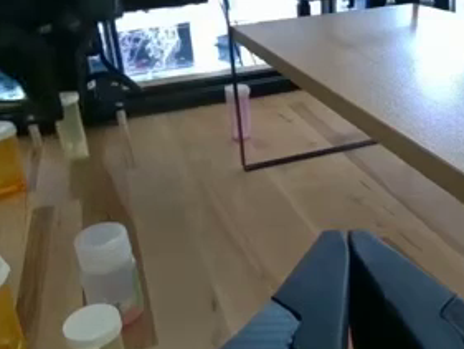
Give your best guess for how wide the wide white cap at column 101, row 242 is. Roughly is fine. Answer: ~32 mm
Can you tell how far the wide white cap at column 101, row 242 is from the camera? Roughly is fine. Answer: ~325 mm
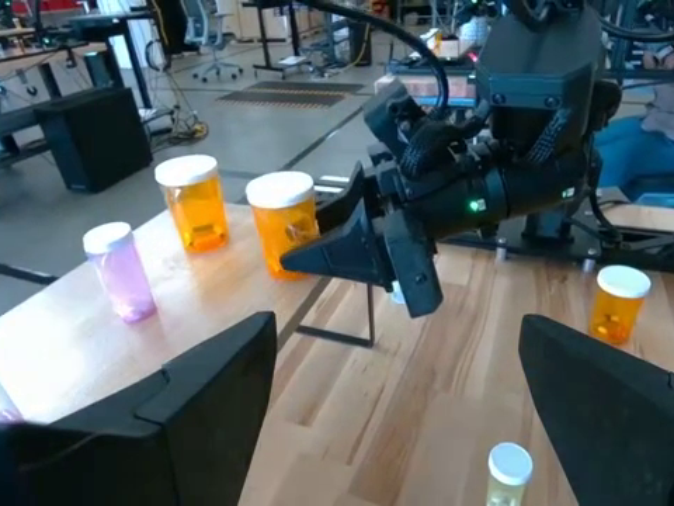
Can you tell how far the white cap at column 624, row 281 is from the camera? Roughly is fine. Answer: ~434 mm
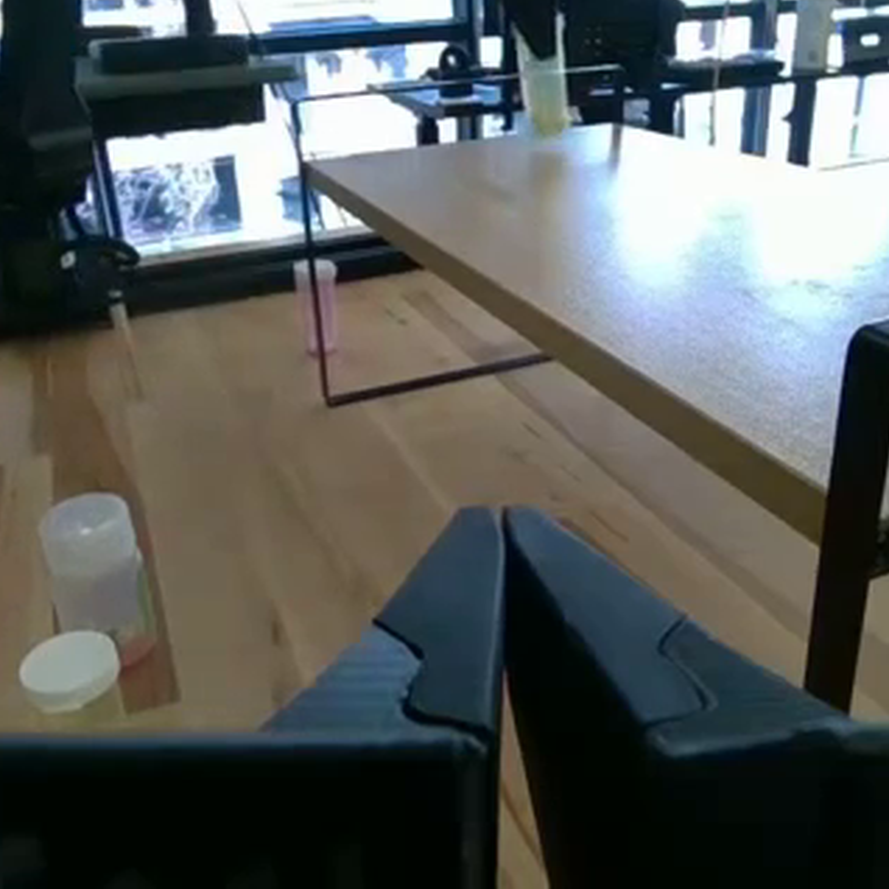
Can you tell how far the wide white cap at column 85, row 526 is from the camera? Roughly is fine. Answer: ~324 mm
